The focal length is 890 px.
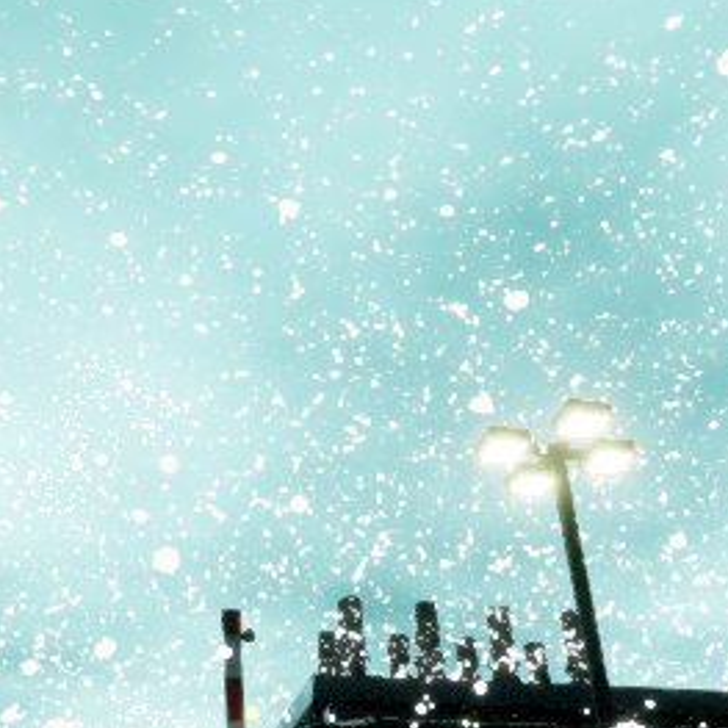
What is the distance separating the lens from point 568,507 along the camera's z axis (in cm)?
1311

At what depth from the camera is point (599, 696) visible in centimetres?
1133

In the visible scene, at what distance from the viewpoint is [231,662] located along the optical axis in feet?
39.6

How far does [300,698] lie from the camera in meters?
25.5
